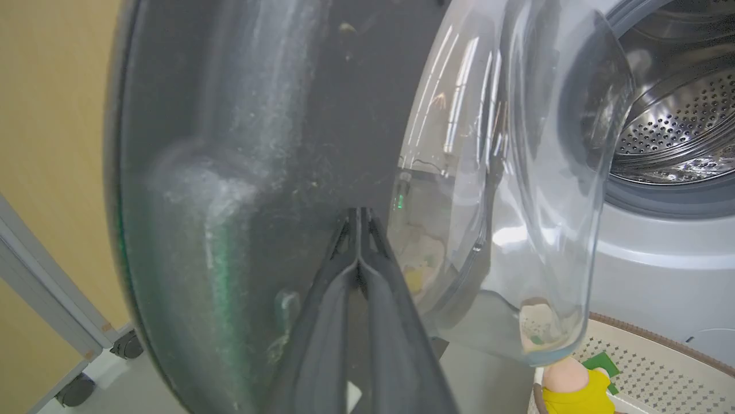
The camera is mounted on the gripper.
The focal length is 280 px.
the surface at <665, 91> depth (from camera):
56.5 centimeters
the surface at <65, 206> depth (from camera):
57.0 centimeters
the surface at <89, 238> depth (from camera):
62.0 centimeters
the surface at <66, 333> depth (from camera):
62.8 centimeters
the surface at <81, 363> depth (from camera):
66.3 centimeters
the surface at <76, 182> depth (from camera):
57.4 centimeters
the surface at <81, 363> → the surface at <65, 206> length:
42.0 centimeters
